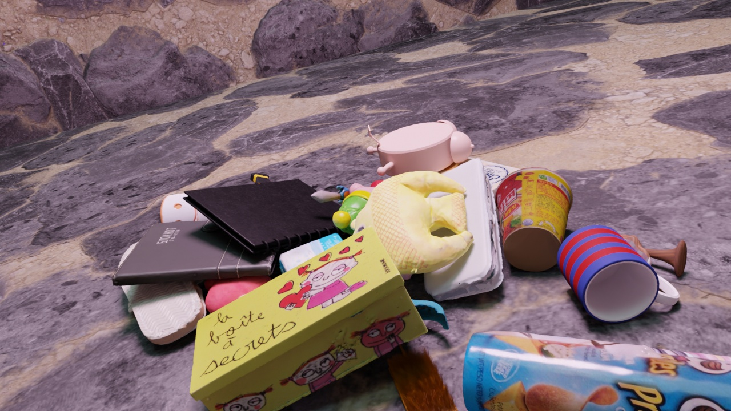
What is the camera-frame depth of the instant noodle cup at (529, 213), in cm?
66.6
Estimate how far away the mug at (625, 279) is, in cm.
55.1
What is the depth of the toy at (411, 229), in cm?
65.4
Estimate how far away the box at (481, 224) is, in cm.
67.7
